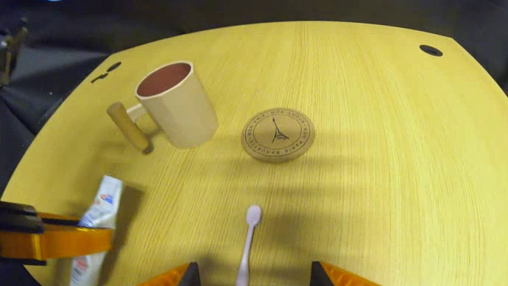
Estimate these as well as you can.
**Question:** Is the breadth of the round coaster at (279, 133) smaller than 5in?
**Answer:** Yes

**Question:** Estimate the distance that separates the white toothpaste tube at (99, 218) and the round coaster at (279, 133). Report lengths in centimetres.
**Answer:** 23.1cm

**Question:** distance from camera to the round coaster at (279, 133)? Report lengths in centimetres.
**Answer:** 28.5cm

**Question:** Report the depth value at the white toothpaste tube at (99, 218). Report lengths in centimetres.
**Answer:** 19.9cm

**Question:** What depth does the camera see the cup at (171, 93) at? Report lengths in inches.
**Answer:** 9.2in

